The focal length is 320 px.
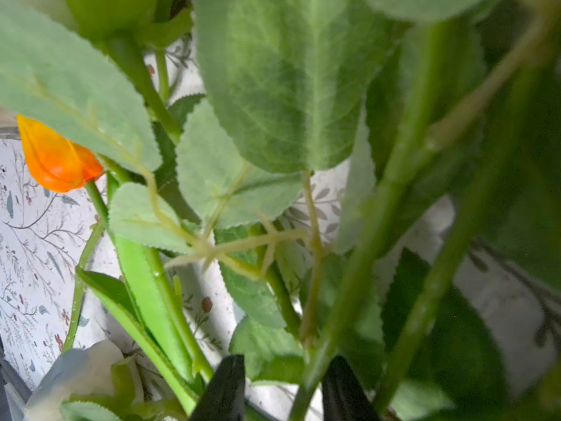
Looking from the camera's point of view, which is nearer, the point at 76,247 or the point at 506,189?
the point at 506,189

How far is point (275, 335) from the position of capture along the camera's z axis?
126 millimetres

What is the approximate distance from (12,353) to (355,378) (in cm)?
54.3

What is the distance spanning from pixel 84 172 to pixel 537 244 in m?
0.162

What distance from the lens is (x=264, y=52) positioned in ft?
0.207

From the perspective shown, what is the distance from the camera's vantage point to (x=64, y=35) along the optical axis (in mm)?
64

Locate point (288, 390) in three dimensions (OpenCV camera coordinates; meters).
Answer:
(0.003, 0.068, 0.135)

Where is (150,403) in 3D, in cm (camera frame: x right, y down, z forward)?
(-7.6, 10.4, 19.5)

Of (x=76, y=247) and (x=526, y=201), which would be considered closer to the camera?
(x=526, y=201)

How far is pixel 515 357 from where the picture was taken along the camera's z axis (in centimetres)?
8.1

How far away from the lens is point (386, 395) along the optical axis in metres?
0.088

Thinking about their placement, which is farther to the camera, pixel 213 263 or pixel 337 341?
pixel 213 263

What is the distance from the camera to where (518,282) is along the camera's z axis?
0.251ft

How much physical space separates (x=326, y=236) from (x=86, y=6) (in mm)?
92

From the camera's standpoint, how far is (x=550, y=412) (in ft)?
0.244

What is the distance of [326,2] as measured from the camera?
2.28 inches

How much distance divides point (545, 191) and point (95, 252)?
23.9cm
